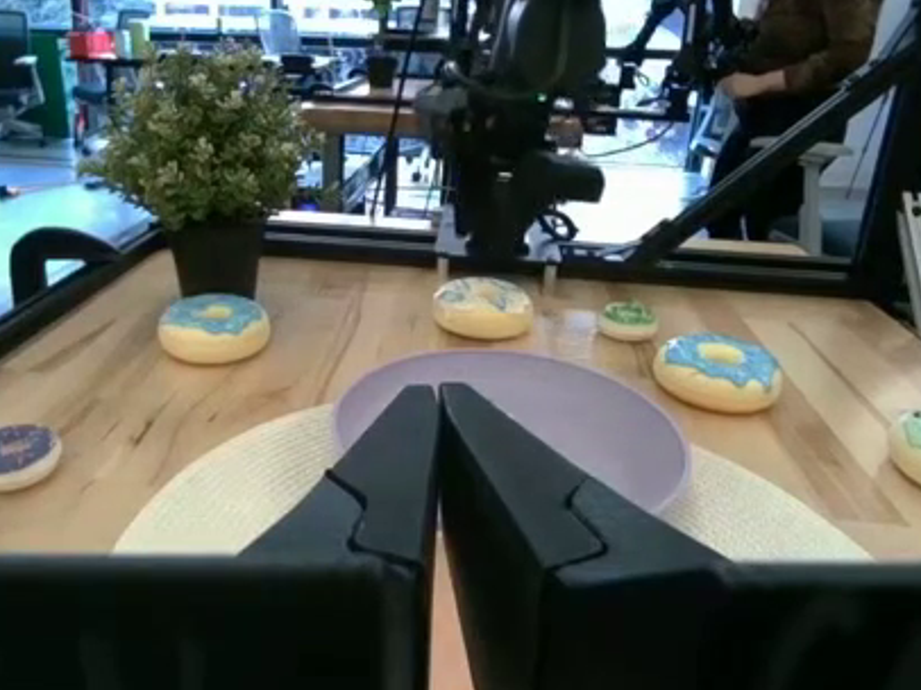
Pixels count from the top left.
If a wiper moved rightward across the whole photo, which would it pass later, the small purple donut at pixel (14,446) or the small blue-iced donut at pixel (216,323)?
the small blue-iced donut
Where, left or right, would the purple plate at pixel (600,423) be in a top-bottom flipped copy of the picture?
right
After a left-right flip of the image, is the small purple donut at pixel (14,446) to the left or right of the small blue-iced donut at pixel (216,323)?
right
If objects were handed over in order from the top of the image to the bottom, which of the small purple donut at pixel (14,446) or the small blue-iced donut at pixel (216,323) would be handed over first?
the small blue-iced donut
